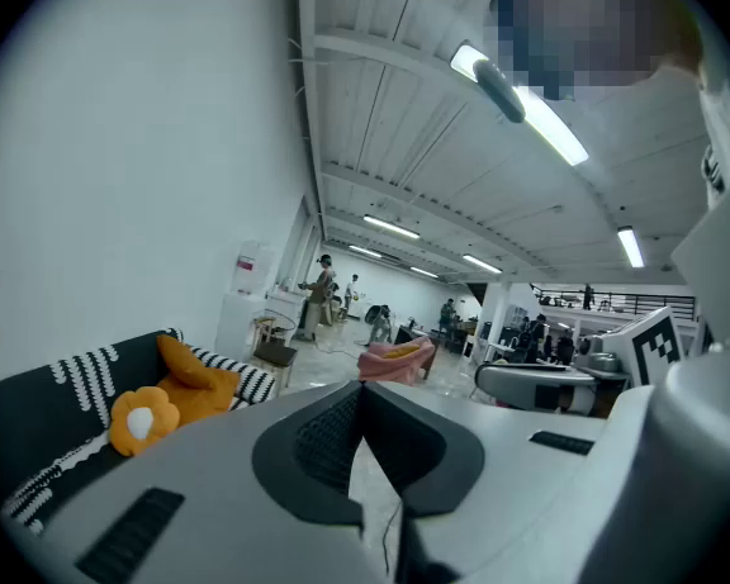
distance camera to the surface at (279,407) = 3.0 inches.
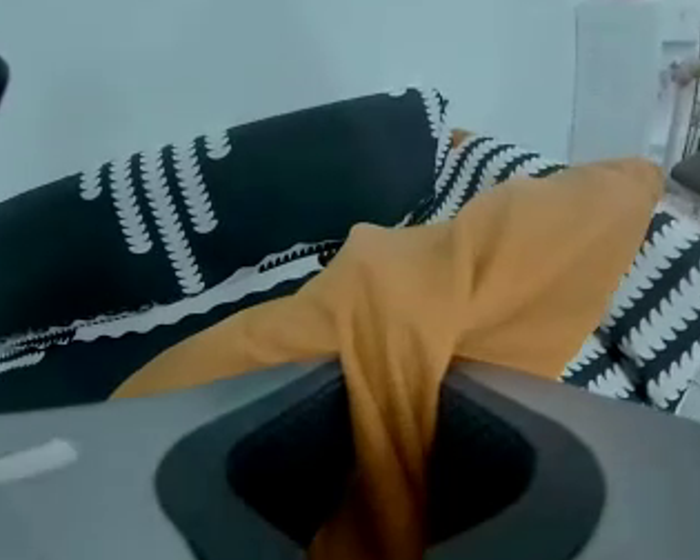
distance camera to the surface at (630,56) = 22.3 inches.
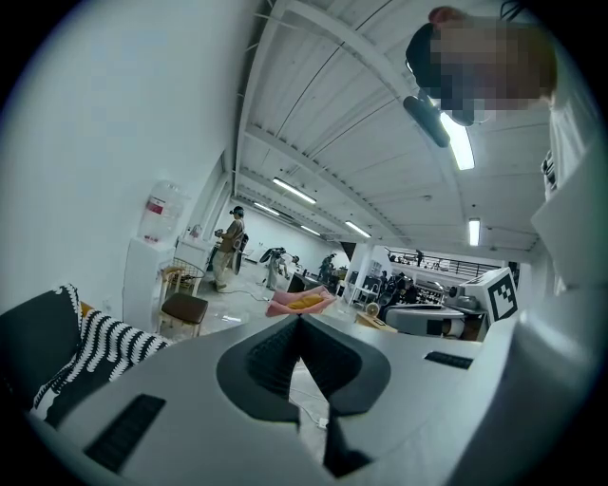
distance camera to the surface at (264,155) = 108.8 inches.
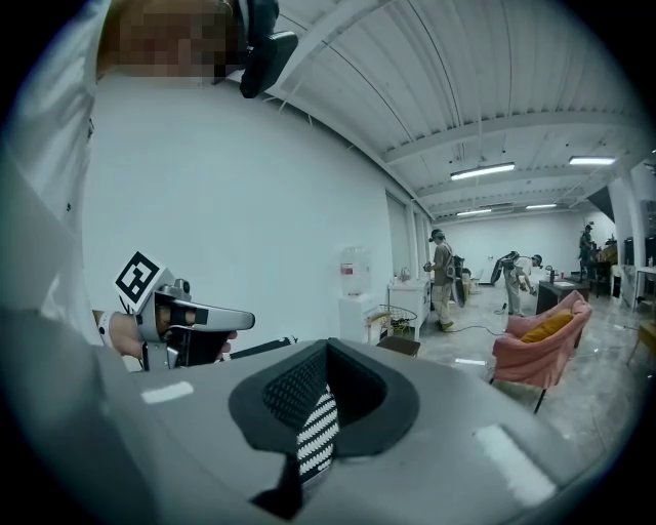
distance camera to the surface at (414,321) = 76.7 inches.
